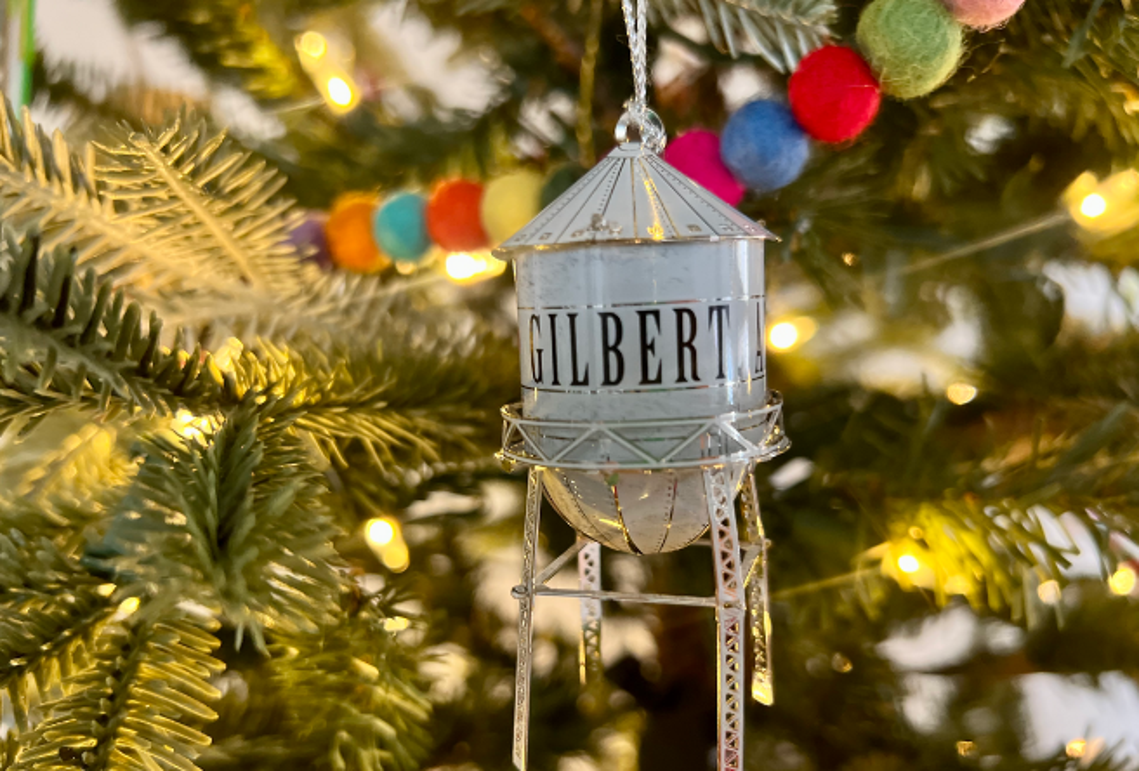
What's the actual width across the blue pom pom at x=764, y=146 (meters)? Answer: 0.019
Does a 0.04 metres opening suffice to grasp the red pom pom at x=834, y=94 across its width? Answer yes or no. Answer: yes
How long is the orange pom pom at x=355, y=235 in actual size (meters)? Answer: 0.021
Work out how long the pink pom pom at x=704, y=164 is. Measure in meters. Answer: 0.020
